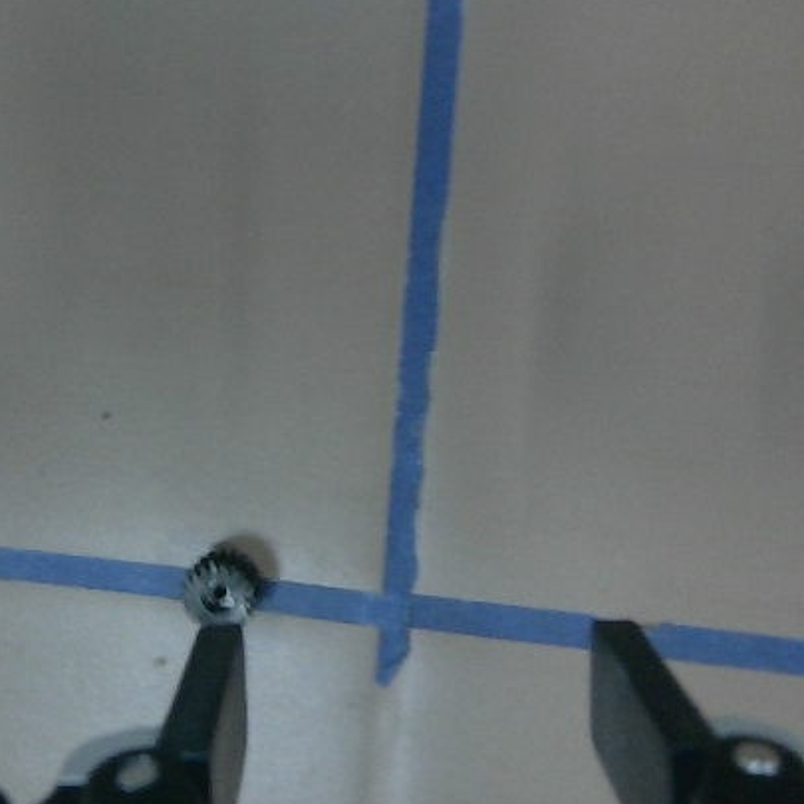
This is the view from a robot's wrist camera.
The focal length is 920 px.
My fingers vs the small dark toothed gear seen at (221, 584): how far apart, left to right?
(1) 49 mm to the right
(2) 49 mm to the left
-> 2
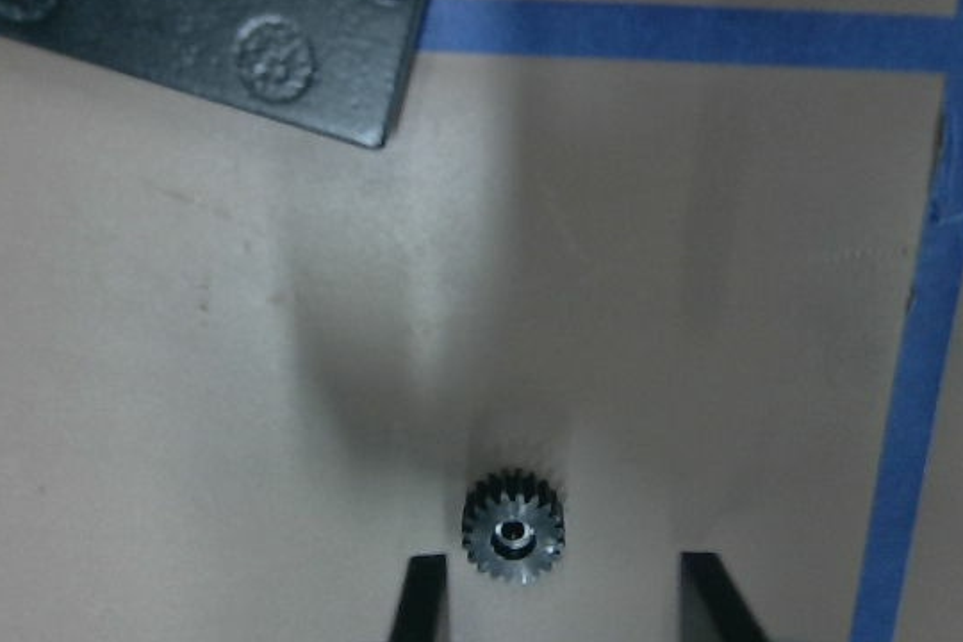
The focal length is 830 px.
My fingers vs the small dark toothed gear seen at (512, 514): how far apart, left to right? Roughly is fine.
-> 10 mm to the left
